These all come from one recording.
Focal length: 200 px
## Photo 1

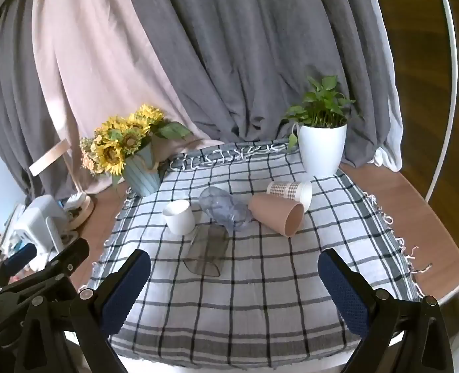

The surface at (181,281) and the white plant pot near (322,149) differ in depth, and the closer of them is the surface at (181,281).
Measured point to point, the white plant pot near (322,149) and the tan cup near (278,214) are 22.6 cm apart.
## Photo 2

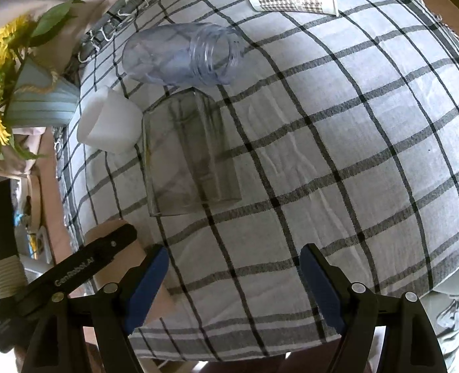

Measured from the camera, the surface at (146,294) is 7.6 cm away.
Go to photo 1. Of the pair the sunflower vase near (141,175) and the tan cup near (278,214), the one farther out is the sunflower vase.
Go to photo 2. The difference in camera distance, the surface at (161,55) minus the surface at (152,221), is -6.4 cm.
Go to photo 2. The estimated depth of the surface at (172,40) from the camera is 13.9 cm.
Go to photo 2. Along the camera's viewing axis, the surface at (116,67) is 26.6 cm out.
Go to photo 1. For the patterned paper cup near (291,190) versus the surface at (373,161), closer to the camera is the patterned paper cup near (291,190).
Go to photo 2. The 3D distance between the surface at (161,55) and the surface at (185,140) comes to 8.9 cm.
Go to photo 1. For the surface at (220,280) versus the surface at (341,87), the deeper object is the surface at (341,87).
